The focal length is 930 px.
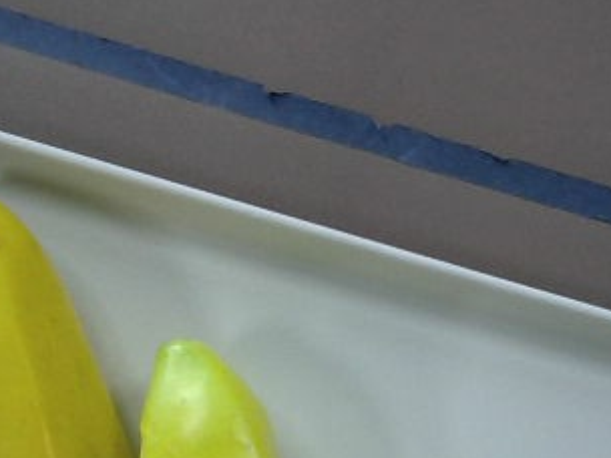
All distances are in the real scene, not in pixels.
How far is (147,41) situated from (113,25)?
10 millimetres

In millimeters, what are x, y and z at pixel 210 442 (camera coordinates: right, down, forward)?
(-19, 43, 189)

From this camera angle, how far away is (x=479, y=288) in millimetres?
228

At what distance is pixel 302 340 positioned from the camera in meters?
0.235

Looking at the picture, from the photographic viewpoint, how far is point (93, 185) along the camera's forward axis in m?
0.242

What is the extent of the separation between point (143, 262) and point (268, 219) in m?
0.035

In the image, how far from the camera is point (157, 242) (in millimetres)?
243

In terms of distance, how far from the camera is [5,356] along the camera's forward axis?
0.652ft

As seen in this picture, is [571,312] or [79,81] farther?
[79,81]

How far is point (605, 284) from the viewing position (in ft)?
0.771

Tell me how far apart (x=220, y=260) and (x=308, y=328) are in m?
0.029

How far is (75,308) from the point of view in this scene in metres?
0.240

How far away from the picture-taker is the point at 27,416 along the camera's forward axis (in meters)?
0.196

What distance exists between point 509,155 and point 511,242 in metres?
0.024

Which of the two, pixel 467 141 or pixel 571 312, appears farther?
pixel 467 141

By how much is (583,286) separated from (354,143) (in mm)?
71

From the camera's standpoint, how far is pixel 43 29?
10.26 inches

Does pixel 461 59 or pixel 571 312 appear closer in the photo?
pixel 571 312

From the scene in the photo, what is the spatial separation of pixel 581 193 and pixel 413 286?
5.2cm

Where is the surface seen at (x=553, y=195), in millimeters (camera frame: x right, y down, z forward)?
(65, -9, 241)

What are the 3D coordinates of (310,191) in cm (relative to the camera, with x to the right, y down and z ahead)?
(0.1, -1.0, 24.5)
